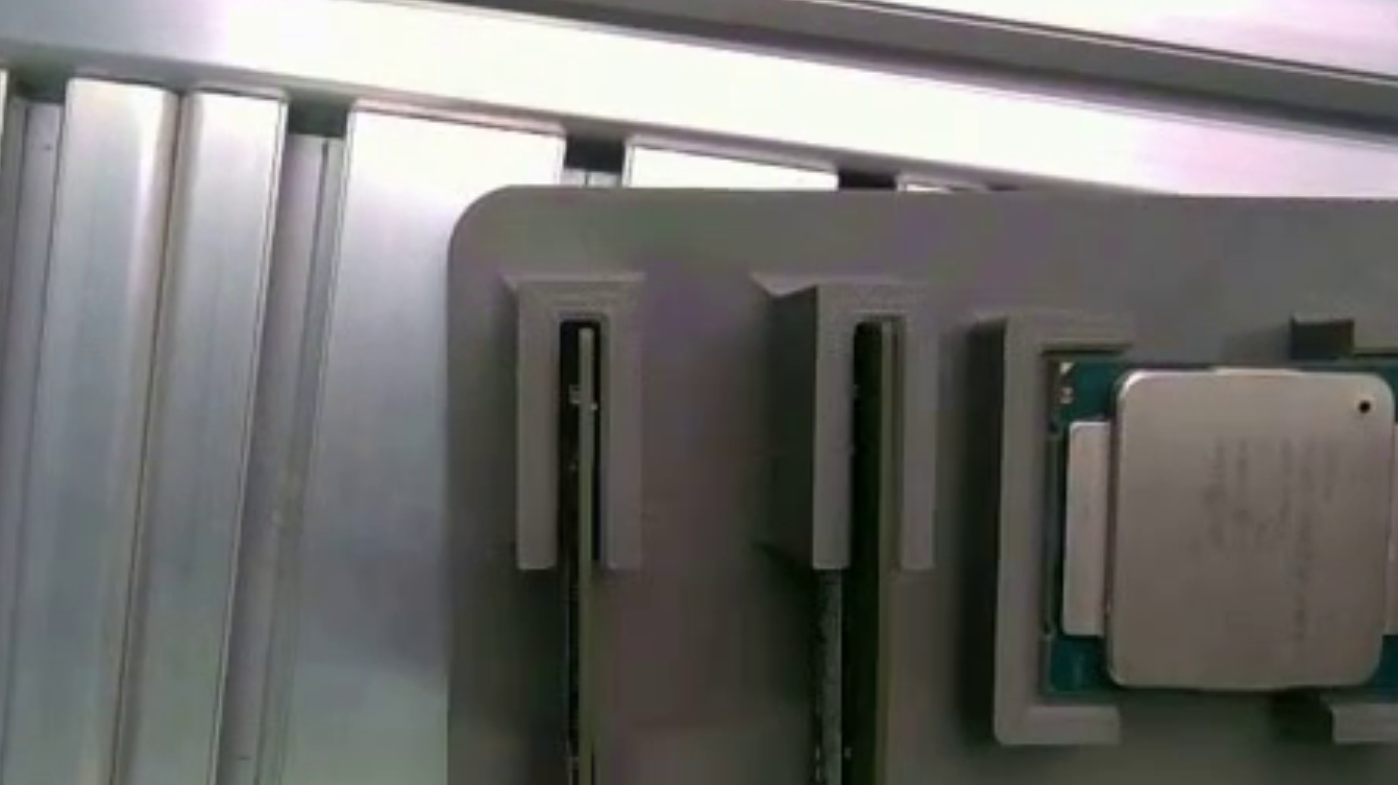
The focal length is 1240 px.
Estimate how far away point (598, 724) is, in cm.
17.3
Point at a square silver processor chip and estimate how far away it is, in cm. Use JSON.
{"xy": [1249, 473], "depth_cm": 16.0}
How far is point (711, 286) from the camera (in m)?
0.171
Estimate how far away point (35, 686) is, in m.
0.180
